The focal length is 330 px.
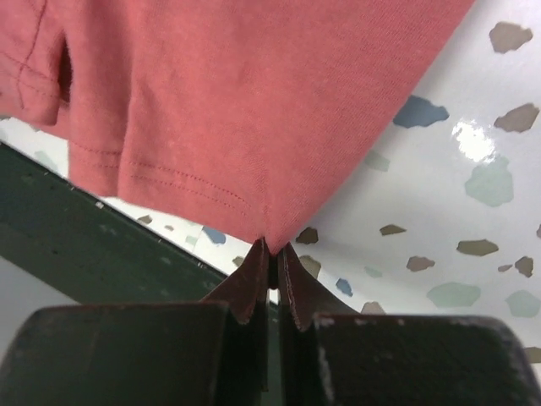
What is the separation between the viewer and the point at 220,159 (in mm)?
136

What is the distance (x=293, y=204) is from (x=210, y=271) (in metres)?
0.083

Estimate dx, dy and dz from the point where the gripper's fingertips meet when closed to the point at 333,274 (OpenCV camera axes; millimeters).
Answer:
(28, 14, 10)

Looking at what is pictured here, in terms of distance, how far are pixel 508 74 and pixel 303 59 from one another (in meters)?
0.060

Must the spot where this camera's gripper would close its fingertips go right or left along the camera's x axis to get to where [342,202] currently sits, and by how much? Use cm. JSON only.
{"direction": "right", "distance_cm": 2.8}

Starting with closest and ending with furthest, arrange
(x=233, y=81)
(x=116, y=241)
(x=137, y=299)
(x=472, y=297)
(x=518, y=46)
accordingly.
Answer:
(x=518, y=46) → (x=233, y=81) → (x=472, y=297) → (x=116, y=241) → (x=137, y=299)

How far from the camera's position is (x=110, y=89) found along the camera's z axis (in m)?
0.127

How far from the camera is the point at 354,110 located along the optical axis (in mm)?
108

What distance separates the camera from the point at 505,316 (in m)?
0.141

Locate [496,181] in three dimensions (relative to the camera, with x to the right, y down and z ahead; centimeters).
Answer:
(7.5, -0.9, 11.2)

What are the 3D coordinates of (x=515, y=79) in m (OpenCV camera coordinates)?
(0.069, -0.037, 0.095)

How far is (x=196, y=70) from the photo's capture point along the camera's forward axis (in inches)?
4.76

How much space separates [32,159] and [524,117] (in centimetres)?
22.7

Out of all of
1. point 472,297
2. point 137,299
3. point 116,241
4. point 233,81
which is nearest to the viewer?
point 233,81

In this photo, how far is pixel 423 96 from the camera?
105mm

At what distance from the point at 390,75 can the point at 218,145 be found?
0.224 feet

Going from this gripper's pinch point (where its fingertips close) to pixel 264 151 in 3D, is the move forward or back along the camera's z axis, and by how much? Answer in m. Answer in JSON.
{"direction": "back", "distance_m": 0.022}

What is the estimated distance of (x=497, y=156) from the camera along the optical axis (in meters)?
0.108

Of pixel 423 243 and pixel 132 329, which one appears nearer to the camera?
pixel 132 329

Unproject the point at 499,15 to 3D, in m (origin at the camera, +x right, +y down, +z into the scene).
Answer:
(0.060, -0.052, 0.088)

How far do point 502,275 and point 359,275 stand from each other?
0.186 ft

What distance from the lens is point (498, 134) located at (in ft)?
0.341

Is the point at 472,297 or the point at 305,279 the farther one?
the point at 472,297

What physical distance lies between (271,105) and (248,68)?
0.015 meters

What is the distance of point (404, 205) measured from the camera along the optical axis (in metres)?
0.128

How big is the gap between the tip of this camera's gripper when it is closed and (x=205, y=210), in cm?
3.5
